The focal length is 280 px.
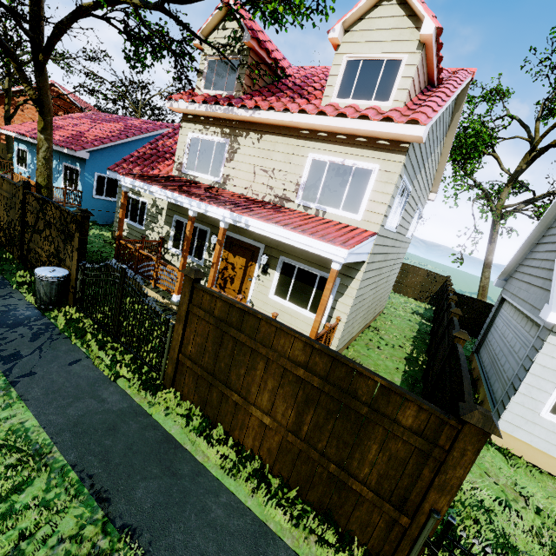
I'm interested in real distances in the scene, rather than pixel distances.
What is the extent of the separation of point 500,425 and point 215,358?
21.8 ft

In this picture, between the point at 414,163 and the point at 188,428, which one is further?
the point at 414,163

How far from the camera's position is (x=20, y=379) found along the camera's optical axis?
15.8 ft

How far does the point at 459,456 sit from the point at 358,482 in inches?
52.5

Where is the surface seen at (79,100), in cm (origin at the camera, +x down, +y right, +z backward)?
(-2125, -2374, -3325)

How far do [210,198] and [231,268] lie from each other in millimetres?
2674

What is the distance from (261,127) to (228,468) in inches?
339

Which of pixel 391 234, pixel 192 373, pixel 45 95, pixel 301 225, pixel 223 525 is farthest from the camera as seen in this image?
pixel 45 95

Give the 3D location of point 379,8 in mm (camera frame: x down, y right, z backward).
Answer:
(-6387, 2396, -6582)

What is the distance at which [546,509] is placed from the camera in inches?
206

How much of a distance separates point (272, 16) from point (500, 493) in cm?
1137

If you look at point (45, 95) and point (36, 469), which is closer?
point (36, 469)

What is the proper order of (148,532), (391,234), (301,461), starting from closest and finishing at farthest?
(148,532) < (301,461) < (391,234)

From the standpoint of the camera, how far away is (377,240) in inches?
286

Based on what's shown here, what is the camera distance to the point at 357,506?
145 inches

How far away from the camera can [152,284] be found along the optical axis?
350 inches

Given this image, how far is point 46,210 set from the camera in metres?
7.61

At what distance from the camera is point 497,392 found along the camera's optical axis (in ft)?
24.7

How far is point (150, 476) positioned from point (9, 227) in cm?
964

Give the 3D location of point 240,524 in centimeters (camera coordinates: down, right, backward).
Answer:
(321, -49, -362)

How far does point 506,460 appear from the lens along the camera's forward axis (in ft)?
20.0

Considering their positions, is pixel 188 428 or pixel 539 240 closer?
pixel 188 428

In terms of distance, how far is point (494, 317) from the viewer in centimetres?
1071
